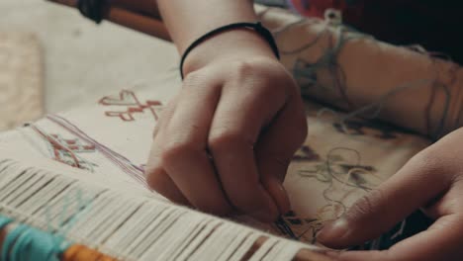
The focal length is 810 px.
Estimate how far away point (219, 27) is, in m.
0.480
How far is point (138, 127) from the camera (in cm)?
50.7
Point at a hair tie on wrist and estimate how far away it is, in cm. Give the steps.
Location: (230, 27)
Opposite edges: (186, 48), (271, 33)
Size in pixels = sqrt((271 - 186)^2 + (48 - 33)^2) = 86 px
Real size ≈ 5.2 cm
Depth = focal length * real size / size in pixels = 810 * 5.2 / 86 = 49.0 cm
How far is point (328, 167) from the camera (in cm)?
49.2
